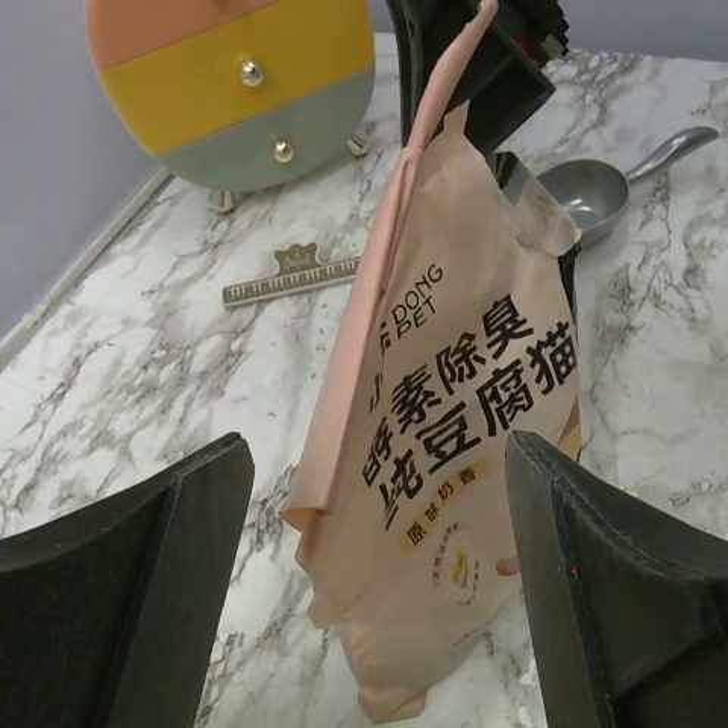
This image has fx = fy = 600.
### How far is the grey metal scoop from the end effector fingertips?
About 0.439 metres

